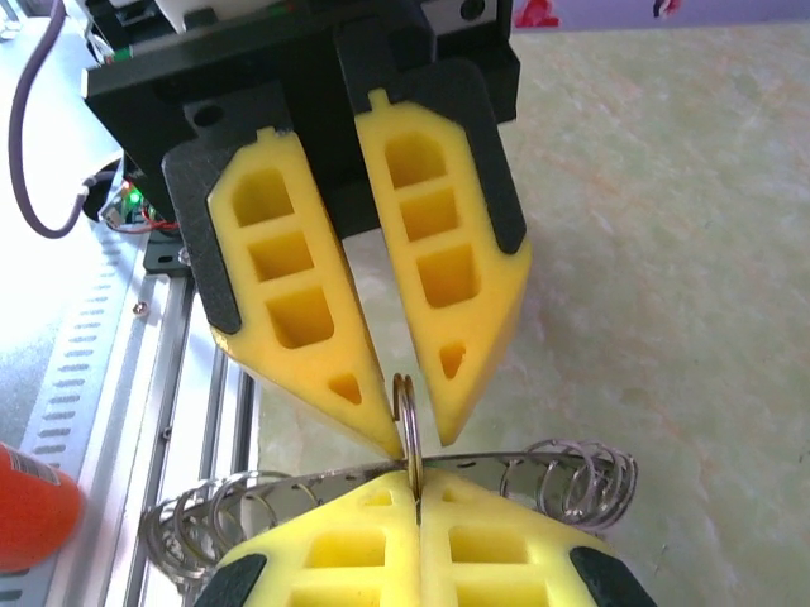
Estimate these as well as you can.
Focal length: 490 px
Does moving the white label @ (23, 464) to the image centre require increasing its x-coordinate?
[1] no [2] yes
Answer: [2] yes
If one arm comes in from the left edge of the photo and another from the right, which arm is nearer to the bottle @ (41, 498), right or left?
[1] left [2] right
Answer: [1] left
